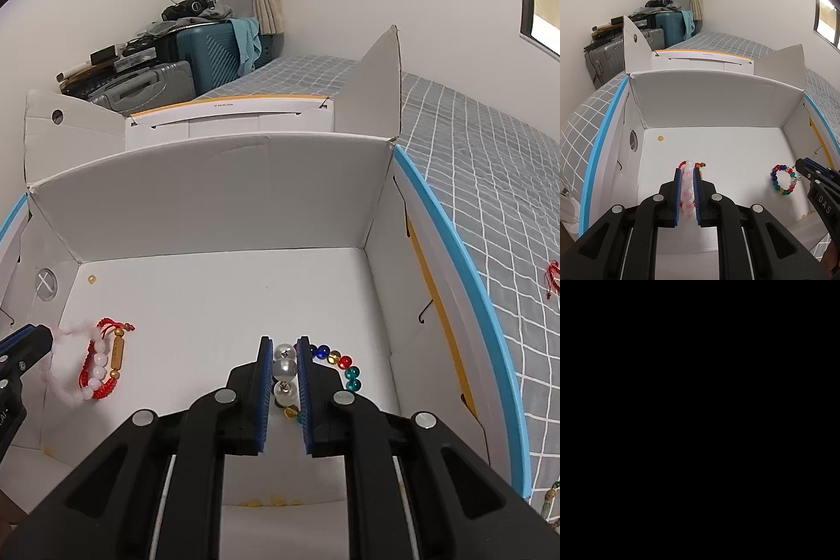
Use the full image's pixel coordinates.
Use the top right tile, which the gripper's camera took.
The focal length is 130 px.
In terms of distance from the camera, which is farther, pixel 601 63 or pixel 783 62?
pixel 601 63

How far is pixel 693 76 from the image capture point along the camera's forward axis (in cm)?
17.1

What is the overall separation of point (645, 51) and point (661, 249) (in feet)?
1.283

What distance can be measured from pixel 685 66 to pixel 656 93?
231 mm

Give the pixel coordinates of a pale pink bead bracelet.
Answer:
(689, 190)

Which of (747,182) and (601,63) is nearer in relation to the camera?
(747,182)

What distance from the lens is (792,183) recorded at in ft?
0.659

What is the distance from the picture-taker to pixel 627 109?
0.154 m

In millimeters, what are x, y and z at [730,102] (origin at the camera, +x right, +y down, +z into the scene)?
(53, -65, 218)

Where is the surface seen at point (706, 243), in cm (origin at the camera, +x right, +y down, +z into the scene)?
(1.4, 14.6, 14.4)

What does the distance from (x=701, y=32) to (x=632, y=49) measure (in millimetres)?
999

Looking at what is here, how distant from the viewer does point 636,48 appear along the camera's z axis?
181 millimetres

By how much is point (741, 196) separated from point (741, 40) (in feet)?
3.616

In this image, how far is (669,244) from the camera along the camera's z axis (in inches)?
5.44

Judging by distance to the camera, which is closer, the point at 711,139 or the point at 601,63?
the point at 711,139

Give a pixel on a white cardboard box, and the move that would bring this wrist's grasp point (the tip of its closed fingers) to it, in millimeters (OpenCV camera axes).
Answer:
(709, 103), offset (30, -97, 87)

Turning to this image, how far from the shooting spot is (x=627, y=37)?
0.139 m

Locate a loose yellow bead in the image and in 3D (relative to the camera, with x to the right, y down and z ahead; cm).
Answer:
(660, 138), at (-7.1, -0.3, 23.4)

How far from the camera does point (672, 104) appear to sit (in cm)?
20.7

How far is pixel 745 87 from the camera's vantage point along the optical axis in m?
0.195
